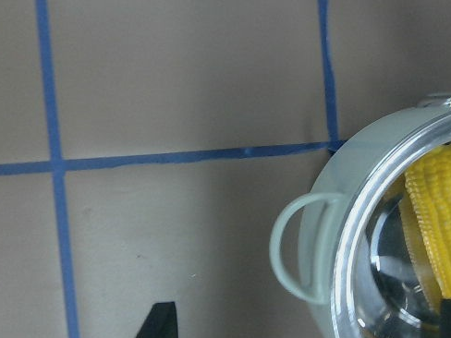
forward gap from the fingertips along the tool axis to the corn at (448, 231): 170 mm.
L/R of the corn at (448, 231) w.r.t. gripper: Right.
